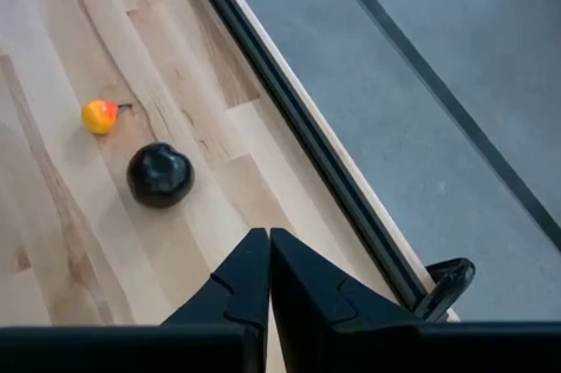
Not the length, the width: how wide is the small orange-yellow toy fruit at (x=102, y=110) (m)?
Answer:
About 0.031 meters.
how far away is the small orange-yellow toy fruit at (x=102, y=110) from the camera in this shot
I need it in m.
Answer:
0.355 meters.
